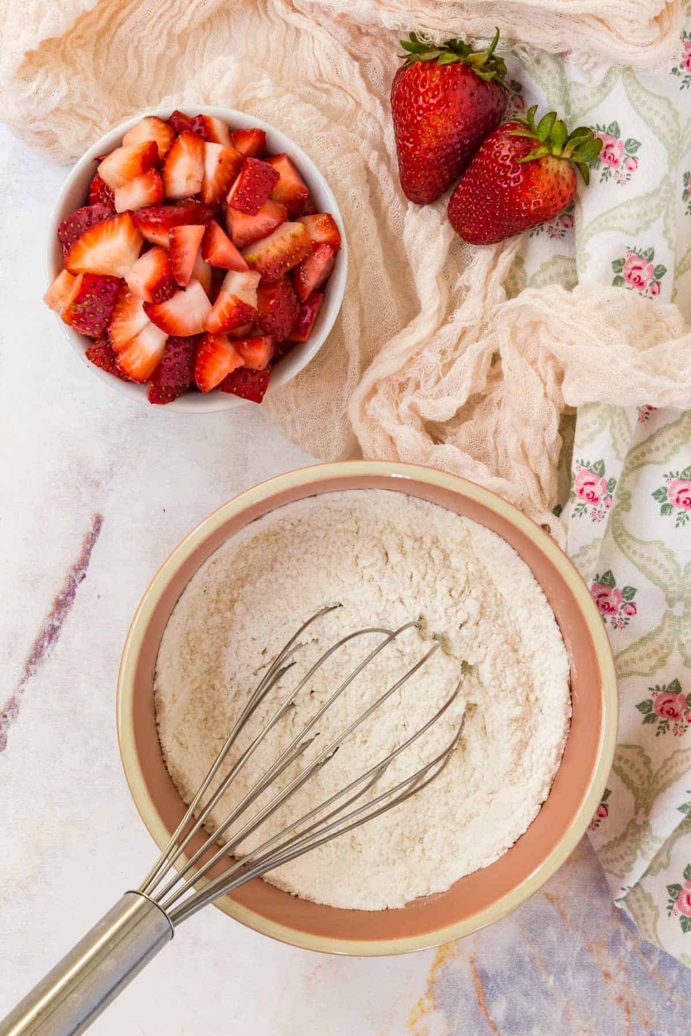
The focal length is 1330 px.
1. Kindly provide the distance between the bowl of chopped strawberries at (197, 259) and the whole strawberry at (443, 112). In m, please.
~0.101 metres
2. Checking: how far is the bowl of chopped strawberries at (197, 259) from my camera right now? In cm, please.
Depth: 46.9 centimetres.
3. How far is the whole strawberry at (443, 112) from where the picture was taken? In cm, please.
Its depth is about 47.0 centimetres.
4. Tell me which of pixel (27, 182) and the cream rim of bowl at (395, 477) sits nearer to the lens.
The cream rim of bowl at (395, 477) is the nearer one.
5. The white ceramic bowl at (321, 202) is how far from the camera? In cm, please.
Around 48.5 centimetres.
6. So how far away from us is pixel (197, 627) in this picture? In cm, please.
47.7 centimetres.
